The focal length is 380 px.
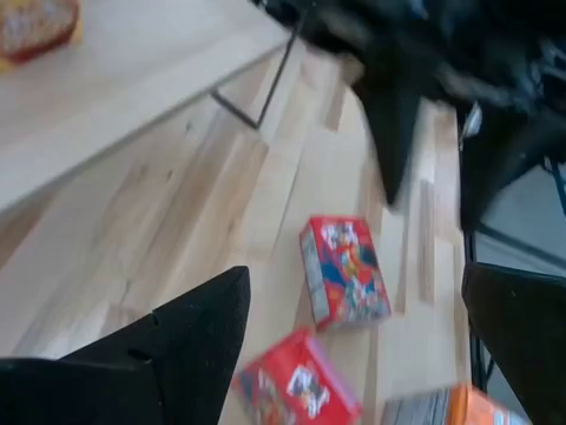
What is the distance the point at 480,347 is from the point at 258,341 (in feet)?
0.949

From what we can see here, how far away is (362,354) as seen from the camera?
41.2 centimetres

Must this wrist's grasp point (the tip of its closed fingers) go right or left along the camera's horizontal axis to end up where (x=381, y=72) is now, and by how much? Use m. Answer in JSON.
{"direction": "right", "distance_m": 0.030}

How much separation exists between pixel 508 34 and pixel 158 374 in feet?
0.728

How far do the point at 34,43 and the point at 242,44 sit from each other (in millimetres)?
168

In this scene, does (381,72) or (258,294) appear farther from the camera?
(258,294)

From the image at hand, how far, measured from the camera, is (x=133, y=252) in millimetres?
392

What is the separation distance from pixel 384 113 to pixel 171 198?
29.3 centimetres

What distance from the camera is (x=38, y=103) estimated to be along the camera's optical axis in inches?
10.60

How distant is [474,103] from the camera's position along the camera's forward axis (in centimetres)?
21.3

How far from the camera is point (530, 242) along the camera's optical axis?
6.602 feet

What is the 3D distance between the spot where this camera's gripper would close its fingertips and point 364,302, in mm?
306

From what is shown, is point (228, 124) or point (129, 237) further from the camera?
point (228, 124)

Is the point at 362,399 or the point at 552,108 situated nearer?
the point at 552,108

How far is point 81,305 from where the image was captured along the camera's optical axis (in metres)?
0.354

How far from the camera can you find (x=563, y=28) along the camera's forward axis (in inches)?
6.67

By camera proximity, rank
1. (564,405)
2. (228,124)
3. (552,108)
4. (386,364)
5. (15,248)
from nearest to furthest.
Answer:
(564,405) < (552,108) < (15,248) < (386,364) < (228,124)

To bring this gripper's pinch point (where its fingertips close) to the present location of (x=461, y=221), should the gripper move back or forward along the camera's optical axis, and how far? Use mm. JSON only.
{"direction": "forward", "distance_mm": 110}

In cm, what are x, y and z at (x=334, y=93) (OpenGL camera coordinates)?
(8.7, 19.6, -62.8)

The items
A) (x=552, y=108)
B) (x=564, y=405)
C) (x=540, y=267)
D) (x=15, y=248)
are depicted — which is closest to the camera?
(x=564, y=405)

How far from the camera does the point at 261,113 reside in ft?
1.785

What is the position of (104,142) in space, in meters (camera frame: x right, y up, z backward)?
(-0.120, 0.047, -0.271)

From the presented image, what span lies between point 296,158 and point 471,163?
31.8 cm

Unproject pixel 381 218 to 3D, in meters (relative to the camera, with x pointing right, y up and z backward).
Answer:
(0.139, -0.009, -0.524)

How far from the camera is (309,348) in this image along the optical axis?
269mm

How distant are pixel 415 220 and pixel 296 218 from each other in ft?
0.624

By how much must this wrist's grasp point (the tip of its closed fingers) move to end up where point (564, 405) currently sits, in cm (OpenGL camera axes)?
(3.0, -1.5, 4.4)
